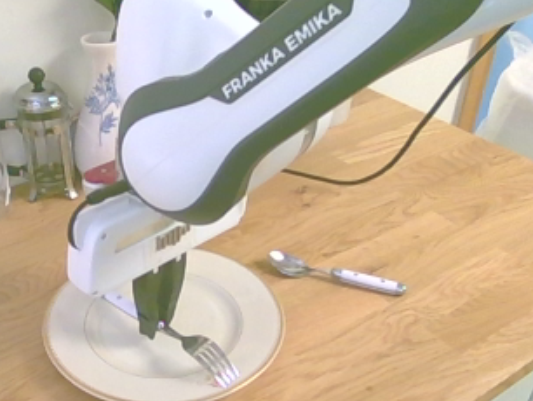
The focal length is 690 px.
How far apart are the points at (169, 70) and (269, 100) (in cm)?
15.0
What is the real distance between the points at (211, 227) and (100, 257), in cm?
13.8
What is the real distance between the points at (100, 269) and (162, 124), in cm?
19.6
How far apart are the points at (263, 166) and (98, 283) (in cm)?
20.8
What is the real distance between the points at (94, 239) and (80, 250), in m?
0.019
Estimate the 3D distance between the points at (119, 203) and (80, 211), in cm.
3.8
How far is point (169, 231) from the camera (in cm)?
62.6
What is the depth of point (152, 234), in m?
0.612
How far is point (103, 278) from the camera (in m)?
0.593
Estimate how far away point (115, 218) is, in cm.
57.0
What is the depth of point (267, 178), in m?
0.469
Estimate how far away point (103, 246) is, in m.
0.574
